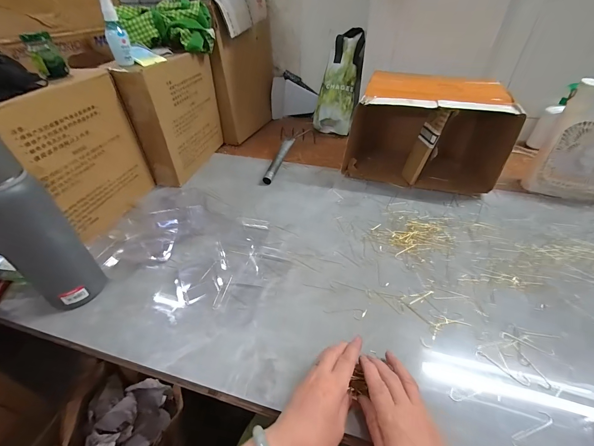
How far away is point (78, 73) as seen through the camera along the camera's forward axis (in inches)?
20.99

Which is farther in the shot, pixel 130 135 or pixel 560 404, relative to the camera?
pixel 130 135

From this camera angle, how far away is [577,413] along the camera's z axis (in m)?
0.337

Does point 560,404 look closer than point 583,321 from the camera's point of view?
Yes

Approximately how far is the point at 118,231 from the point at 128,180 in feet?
0.396

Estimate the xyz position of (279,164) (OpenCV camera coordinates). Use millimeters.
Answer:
(-49, -163, 774)

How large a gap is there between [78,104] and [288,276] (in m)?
0.494

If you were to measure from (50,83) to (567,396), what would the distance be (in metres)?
0.889

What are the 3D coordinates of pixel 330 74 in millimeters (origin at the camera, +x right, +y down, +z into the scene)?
(112, -493, 930)

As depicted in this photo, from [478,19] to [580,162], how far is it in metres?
0.460

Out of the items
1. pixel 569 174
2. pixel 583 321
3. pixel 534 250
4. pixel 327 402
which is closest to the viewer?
pixel 327 402

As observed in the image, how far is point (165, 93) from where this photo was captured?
2.070ft

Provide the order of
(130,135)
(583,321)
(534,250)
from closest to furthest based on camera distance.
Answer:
(583,321), (534,250), (130,135)

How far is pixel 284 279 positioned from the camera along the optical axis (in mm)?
492

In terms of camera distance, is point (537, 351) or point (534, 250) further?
point (534, 250)

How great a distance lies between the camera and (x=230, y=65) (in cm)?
82.3

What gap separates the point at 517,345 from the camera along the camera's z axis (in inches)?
15.67

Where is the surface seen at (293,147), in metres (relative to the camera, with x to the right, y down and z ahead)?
(-0.010, -0.251, 0.935)

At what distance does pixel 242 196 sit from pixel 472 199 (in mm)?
565

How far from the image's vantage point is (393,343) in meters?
0.402

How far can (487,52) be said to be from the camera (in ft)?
2.620

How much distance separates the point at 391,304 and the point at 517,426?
0.196 meters

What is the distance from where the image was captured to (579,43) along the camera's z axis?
0.822 metres
